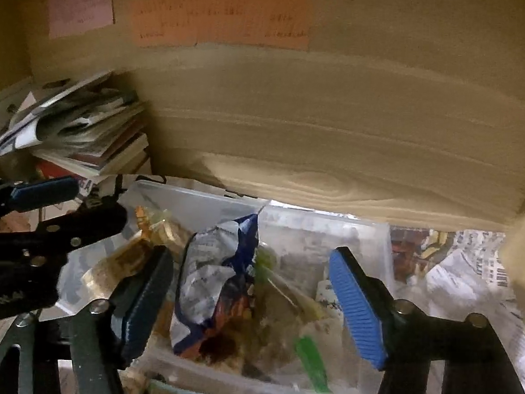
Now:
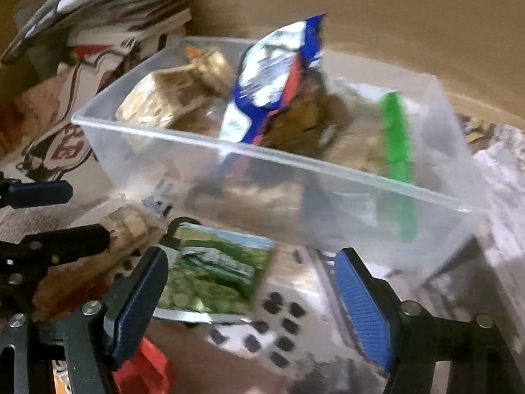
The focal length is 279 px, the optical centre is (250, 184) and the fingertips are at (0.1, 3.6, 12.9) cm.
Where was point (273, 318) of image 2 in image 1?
out of view
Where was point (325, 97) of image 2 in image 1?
[261, 291]
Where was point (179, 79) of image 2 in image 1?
[132, 256]
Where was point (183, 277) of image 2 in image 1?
out of view
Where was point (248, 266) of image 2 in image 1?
out of view
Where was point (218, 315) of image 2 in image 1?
out of view
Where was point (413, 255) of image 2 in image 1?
out of view
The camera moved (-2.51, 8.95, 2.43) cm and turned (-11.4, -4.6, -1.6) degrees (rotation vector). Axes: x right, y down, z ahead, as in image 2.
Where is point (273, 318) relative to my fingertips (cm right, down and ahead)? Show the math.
Same point in image 1: out of view, so can't triangulate
Estimated depth ~ 13.7 cm
Right of the camera ~ 1.3 cm
Down from the camera ~ 7.2 cm
From the fingertips = (right, down, depth) - fingertips = (1.3, 7.2, 13.7) - (0.1, 3.6, 12.9) = (1.2, 3.6, 0.8) cm
If I closed now, would that point be between the fingertips? no
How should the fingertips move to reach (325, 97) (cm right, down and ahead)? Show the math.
Same point in image 1: (261, 291)
Lens distortion: too large to triangulate
Estimated depth ~ 15.7 cm
Right of the camera ~ 4.5 cm
Down from the camera ~ -5.2 cm
From the fingertips = (right, down, depth) - fingertips = (4.5, -5.2, 15.7) - (0.1, 3.6, 12.9) = (4.4, -8.8, 2.8) cm
If I closed now, would that point be between the fingertips? no
